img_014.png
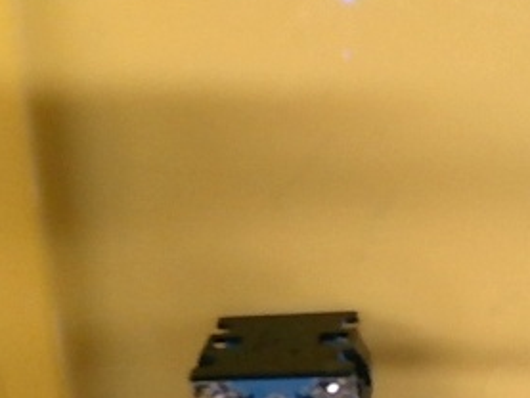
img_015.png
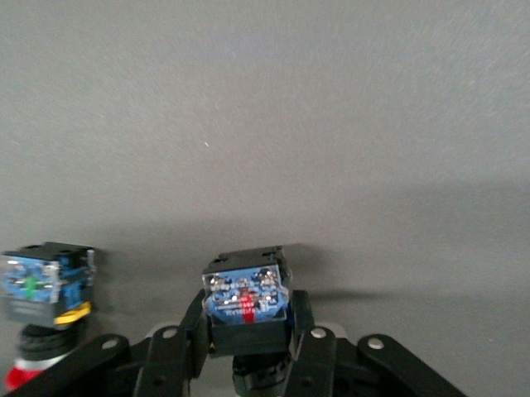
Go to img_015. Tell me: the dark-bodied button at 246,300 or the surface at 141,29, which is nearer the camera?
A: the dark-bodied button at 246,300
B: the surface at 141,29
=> A
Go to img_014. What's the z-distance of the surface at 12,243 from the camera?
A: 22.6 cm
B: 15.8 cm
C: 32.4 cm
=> B
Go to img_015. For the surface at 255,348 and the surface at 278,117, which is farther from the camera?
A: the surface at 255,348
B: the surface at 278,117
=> B
